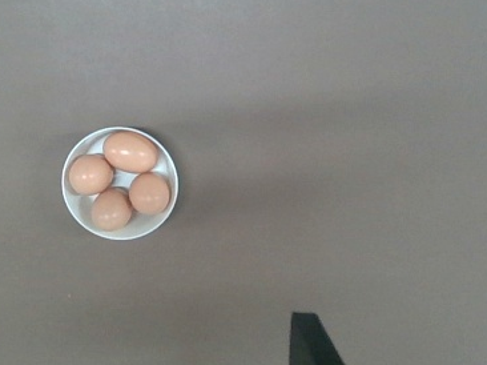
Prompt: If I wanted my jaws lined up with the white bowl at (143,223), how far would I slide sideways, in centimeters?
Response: The TCP must translate sideways to align with the white bowl at (143,223), by 2.2 cm left.

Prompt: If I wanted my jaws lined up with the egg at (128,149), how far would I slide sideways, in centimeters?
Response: The TCP must translate sideways to align with the egg at (128,149), by 3.6 cm left.

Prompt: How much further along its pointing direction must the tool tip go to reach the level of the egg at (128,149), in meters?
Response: Measured along the approach axis, the fingertips are short of the egg at (128,149) by 0.363 m.

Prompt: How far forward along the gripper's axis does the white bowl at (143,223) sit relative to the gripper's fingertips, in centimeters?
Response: The fingertips would come level with the white bowl at (143,223) after a forward move of 37.8 cm.

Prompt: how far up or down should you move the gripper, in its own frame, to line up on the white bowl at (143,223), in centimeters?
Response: The up/down offset of the white bowl at (143,223) from the tool axis, in the gripper frame, is 7.8 cm down.

